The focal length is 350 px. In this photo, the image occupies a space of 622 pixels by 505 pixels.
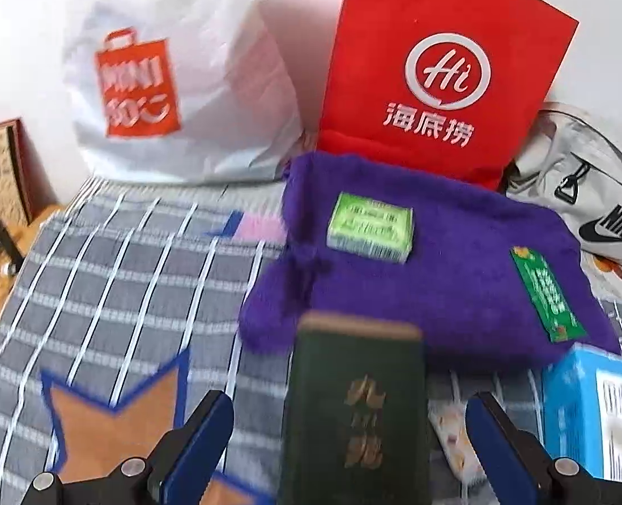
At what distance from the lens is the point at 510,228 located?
376 millimetres

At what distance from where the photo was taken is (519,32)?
0.24m

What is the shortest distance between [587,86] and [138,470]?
61.8 centimetres

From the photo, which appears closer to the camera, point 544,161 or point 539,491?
point 539,491

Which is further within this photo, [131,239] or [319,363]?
[131,239]

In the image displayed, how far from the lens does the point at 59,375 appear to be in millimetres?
203

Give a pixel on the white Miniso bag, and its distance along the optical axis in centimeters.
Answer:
[174, 80], 23.8 centimeters

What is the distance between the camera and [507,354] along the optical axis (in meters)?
0.23

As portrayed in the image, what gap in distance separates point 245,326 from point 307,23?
0.36 m

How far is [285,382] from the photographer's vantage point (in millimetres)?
233

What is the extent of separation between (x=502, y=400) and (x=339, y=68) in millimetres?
342

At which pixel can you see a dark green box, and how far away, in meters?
(356, 420), 0.160 meters

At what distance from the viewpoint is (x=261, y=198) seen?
0.36 meters

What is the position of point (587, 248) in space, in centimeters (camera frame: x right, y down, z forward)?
(39.4, -2.2, 38.8)

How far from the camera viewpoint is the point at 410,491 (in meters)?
0.14

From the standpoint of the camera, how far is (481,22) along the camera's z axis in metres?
0.25

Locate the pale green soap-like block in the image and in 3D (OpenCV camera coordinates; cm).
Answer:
(371,226), at (5.3, -2.4, 30.4)

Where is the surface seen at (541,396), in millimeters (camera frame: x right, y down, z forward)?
(204, 122, 240)

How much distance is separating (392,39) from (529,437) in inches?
13.00

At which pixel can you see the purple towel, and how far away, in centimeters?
[435,273], 31.4 centimeters

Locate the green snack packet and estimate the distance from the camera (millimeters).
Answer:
[548, 294], 316 millimeters
